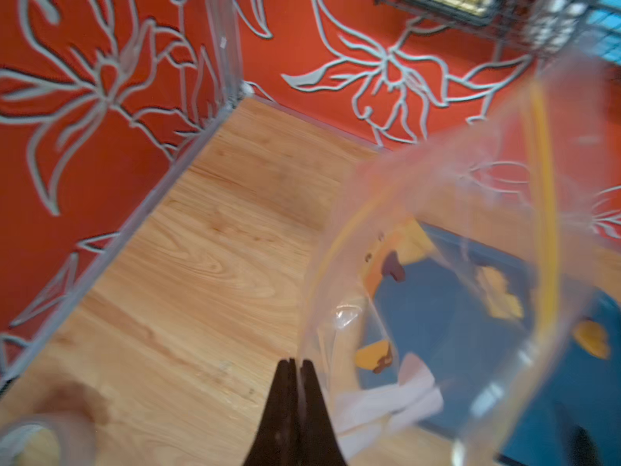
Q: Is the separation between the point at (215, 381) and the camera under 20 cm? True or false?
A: False.
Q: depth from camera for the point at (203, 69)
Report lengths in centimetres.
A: Depth: 46.1 cm.
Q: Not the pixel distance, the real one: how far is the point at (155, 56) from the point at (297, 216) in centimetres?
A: My estimate is 30.9 cm.
